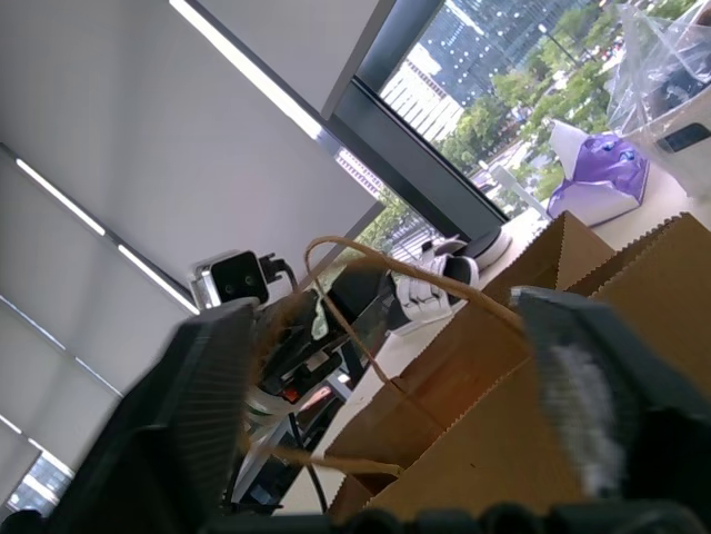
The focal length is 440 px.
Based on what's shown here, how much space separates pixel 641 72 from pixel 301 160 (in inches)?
36.16

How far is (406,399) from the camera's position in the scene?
0.280 m

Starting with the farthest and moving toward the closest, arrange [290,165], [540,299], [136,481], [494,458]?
[290,165] → [494,458] → [540,299] → [136,481]

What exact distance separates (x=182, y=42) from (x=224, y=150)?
0.309 meters

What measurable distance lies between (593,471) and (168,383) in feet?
0.241

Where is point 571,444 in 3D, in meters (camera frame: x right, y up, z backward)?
(0.042, -0.033, -0.082)

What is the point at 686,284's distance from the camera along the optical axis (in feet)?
0.429

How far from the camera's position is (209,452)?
0.244 feet

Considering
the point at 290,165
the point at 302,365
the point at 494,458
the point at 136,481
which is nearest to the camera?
the point at 136,481

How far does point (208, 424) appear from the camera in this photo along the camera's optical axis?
0.247 feet

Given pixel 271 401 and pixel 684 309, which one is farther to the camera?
pixel 271 401

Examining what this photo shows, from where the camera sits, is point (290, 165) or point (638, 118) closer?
point (638, 118)

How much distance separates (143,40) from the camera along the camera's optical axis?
1.254m

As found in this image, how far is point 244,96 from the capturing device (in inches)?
47.19

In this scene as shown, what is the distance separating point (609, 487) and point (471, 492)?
0.359ft

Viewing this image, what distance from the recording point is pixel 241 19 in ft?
3.604

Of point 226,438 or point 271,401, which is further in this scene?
point 271,401

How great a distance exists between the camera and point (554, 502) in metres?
0.154

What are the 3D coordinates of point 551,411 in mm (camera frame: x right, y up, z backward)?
(41, -29, -90)

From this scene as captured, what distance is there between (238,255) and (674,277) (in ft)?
0.805

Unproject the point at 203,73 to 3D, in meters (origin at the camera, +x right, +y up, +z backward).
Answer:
(-0.412, 0.546, -1.221)

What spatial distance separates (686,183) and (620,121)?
3.42 inches

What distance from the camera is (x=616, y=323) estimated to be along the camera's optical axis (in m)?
0.079
